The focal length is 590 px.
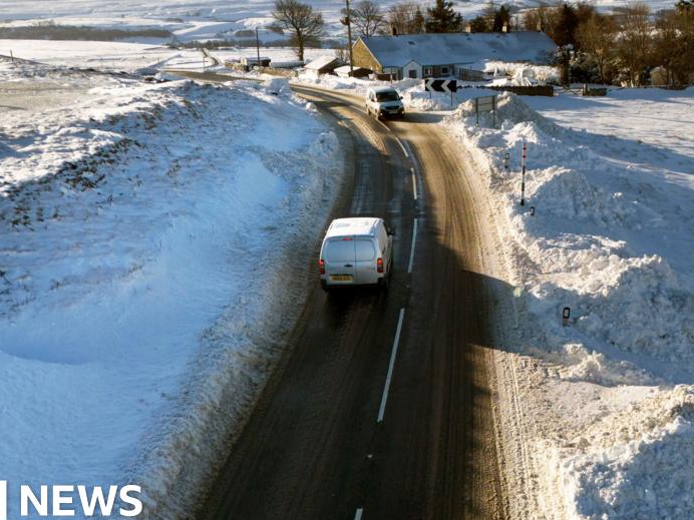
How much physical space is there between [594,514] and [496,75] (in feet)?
211

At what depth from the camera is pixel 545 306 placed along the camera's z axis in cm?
1353

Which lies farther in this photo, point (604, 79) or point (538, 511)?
point (604, 79)

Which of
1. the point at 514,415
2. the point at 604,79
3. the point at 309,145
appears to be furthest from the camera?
the point at 604,79

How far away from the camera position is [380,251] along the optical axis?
14.9 m

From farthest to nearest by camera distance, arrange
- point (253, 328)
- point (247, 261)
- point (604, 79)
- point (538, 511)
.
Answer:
point (604, 79), point (247, 261), point (253, 328), point (538, 511)

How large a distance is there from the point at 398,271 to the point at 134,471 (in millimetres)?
8850

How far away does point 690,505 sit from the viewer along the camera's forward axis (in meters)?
7.63

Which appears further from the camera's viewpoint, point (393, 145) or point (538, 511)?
point (393, 145)

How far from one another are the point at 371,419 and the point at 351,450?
85 centimetres

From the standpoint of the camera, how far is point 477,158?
26.2 metres

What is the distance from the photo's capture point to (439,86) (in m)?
38.8

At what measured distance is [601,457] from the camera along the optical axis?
8589 mm

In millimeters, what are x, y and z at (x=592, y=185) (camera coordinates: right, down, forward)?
(8871, -2687, 20205)

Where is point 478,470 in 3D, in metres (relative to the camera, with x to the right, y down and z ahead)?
(2.14, 3.40, 9.39)

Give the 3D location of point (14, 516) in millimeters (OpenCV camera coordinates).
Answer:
(-4365, 3428, 8848)

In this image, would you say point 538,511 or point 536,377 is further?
point 536,377

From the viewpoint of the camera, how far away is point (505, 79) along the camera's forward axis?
205ft

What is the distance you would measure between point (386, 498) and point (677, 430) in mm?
4509

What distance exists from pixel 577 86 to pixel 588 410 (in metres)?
56.7

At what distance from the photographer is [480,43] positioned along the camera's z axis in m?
73.5

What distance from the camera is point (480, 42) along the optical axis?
242ft

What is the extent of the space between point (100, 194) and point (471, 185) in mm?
13070
